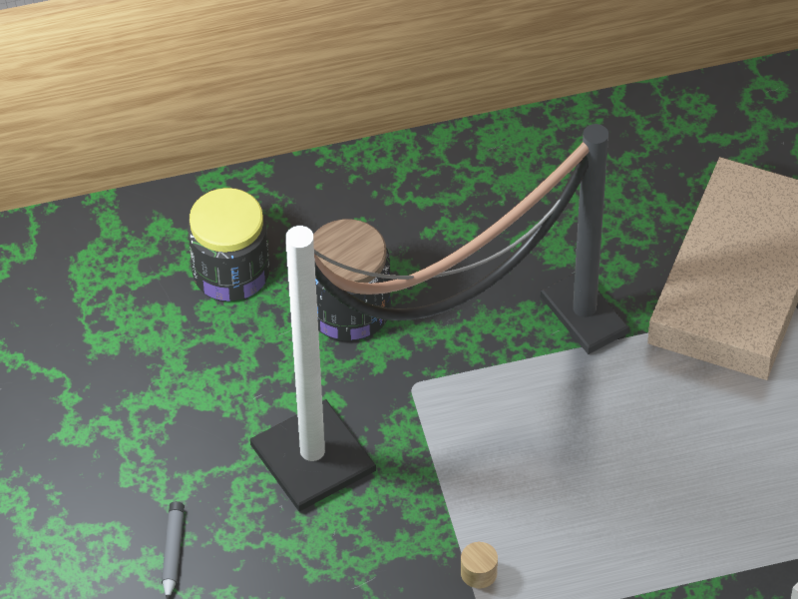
If I drew a straight line from the surface at (492,77) to the surface at (11,240), how long would it be?
Answer: Close to 0.56 meters.
Depth of the marker @ (173,547) from the viewer?
Answer: I'd estimate 3.07 meters.
What's the camera's distance to the cylinder @ (479,565)?
Answer: I'd estimate 3.04 meters.
